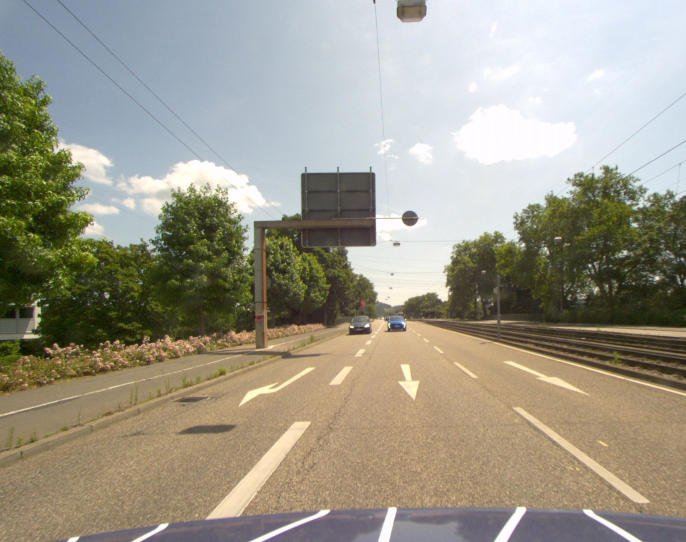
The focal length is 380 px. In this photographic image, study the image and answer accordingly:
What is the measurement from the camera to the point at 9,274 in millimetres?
8968

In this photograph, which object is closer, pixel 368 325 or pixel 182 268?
pixel 182 268

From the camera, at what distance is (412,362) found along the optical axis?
40.1 ft

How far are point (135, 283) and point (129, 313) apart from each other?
10.3 ft

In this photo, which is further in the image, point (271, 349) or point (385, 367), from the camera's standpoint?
point (271, 349)

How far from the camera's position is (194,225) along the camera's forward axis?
62.3 ft

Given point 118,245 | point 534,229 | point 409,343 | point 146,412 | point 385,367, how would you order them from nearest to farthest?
1. point 146,412
2. point 385,367
3. point 409,343
4. point 118,245
5. point 534,229

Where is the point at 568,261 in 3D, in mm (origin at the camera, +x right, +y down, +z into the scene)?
(28543, -1227, 45075)

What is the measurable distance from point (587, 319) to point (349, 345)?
33.2 m

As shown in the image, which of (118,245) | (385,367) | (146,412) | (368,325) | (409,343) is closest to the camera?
(146,412)

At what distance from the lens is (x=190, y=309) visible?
67.4ft

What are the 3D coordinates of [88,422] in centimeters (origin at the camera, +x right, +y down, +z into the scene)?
(-398, 245, 642)

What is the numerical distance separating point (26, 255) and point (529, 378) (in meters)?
11.3

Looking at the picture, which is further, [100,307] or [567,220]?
[567,220]

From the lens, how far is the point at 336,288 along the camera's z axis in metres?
52.6

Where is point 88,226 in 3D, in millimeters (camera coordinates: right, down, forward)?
(-6116, -990, 10530)

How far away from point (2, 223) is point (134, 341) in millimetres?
28133

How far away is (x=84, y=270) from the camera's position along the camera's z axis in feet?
35.8

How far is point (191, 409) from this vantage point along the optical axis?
7618 mm

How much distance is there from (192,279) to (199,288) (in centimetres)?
68

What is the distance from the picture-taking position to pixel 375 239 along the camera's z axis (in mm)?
18265

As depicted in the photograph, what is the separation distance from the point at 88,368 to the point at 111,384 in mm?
1269

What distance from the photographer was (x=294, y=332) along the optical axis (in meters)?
30.3
